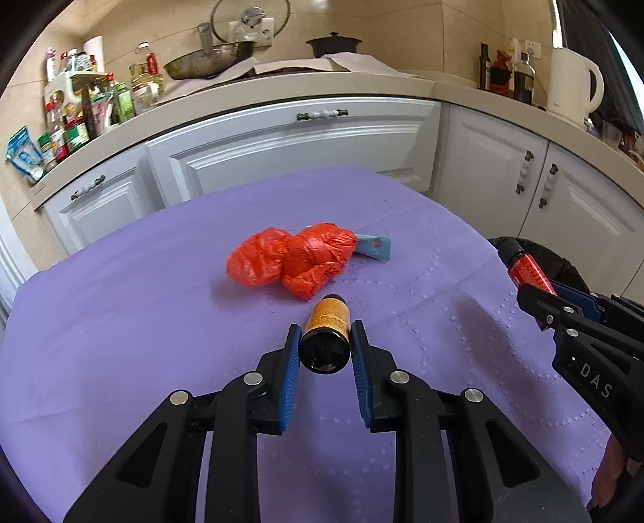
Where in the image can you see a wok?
[209, 60]

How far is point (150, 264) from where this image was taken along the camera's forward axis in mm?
230

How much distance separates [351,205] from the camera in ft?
0.94

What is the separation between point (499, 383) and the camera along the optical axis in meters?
0.12

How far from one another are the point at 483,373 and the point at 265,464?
0.481ft

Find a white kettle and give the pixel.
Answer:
(574,87)

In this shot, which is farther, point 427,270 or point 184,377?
point 427,270

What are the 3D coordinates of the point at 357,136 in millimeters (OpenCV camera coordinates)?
(81, -335, 550)

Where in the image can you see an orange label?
(325,322)

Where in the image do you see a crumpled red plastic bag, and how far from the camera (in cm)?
[290, 260], 17.6 cm

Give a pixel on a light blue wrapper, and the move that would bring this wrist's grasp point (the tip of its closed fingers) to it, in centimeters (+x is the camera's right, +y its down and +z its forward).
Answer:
[374, 246], offset (4.3, -5.5, 7.9)

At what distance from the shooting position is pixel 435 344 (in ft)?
0.50

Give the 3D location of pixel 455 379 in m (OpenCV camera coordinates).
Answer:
(0.084, 0.070, 0.132)

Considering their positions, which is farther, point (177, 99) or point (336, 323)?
point (177, 99)

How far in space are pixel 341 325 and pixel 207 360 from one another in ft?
0.34

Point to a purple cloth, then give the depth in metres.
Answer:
[121,322], 0.172 metres

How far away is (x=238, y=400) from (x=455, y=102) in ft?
2.61

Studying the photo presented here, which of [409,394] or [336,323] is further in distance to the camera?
[336,323]

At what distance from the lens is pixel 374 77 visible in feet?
1.57

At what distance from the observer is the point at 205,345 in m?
0.16

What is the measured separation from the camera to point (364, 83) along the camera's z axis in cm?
48.3

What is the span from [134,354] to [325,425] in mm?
162

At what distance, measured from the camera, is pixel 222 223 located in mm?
275
